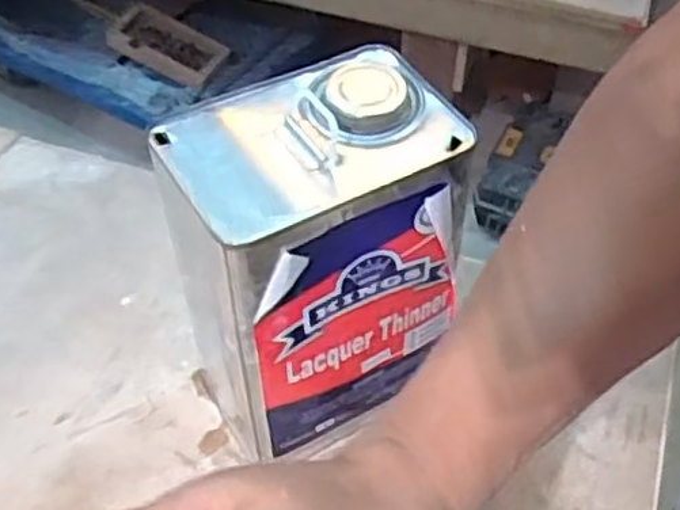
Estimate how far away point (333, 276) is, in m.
0.489
